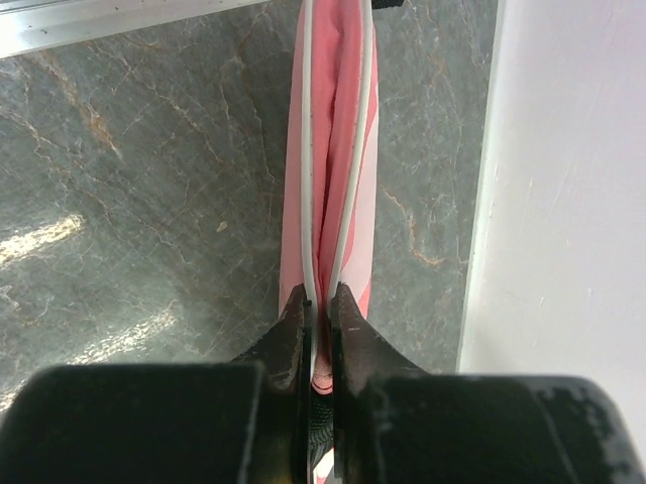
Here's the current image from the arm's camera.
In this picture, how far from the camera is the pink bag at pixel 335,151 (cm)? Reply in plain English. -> It's roughly 14.5 cm from the lens.
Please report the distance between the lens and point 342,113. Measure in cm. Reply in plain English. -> Its depth is about 14.3 cm.
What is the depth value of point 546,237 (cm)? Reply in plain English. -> Roughly 49.8 cm from the viewpoint.
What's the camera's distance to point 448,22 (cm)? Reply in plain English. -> Depth: 36.2 cm.
